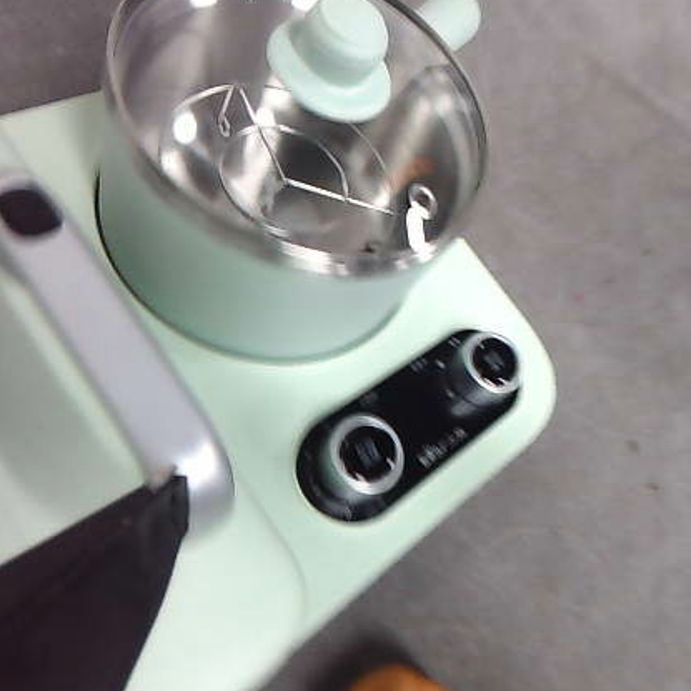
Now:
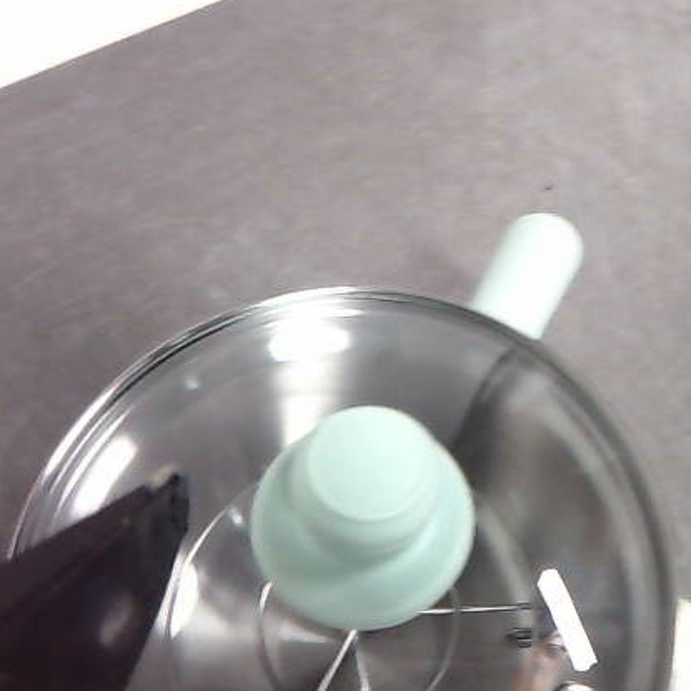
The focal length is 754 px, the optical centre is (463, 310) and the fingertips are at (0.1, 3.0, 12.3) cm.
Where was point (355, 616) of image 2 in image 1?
[319, 106]
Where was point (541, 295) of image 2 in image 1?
[454, 33]
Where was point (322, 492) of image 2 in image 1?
[328, 18]
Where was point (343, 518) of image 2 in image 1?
[334, 40]
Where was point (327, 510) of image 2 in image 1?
[328, 28]
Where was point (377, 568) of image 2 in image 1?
[337, 86]
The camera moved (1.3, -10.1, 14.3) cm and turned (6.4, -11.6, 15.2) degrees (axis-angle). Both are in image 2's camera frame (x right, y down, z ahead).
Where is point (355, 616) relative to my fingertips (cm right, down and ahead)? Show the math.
In image 1: (319, 106)
Lens distortion: small
Without the rotation = (319, 106) rotated by (-6.4, 11.6, -15.2) degrees = (438, 220)
Disparity in y = 220 − 616 = -396 px
Pixels from centre = 220 − 310 = -90 px
Depth = (focal length × move down − pixels from centre × move ahead) ÷ disparity = (754 × (-10.1) − (-90) × 14.3) ÷ (-396) = (-7615.4 − (-1287)) ÷ (-396) = -6328.4 ÷ (-396) = 16.0 cm
Right of the camera = (x − centre x) × depth ÷ focal length = (355 − 463) × 16.0 ÷ 754 = -2.3 cm
Down from the camera = (y − centre y) × depth ÷ focal length = (616 − 310) × 16.0 ÷ 754 = 6.5 cm
Offset = (right, down, depth) − fingertips = (-2.3, 6.5, 16.0) − (0.1, 3.0, 12.3) = (-2.4, 3.5, 3.7) cm
Between the fingers? no
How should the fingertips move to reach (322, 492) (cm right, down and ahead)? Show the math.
In image 1: (328, 18)
Lens distortion: small
Without the rotation = (328, 18) rotated by (-6.4, 11.6, -15.2) degrees = (426, 139)
Disparity in y = 139 − 492 = -353 px
Pixels from centre = 139 − 310 = -171 px
Depth = (focal length × move down − pixels from centre × move ahead) ÷ disparity = (754 × (-10.1) − (-171) × 14.3) ÷ (-353) = (-7615.4 − (-2445.3)) ÷ (-353) = -5170.1 ÷ (-353) = 14.6 cm
Right of the camera = (x − centre x) × depth ÷ focal length = (322 − 463) × 14.6 ÷ 754 = -2.7 cm
Down from the camera = (y − centre y) × depth ÷ focal length = (492 − 310) × 14.6 ÷ 754 = 3.5 cm
Offset = (right, down, depth) − fingertips = (-2.7, 3.5, 14.6) − (0.1, 3.0, 12.3) = (-2.8, 0.5, 2.3) cm
Between the fingers? no
